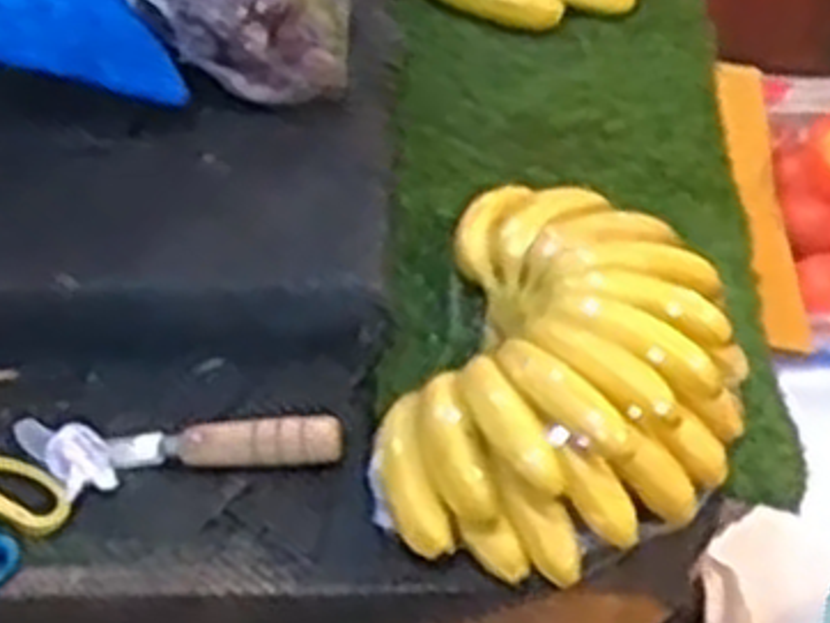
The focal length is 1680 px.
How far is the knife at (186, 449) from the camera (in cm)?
90.0
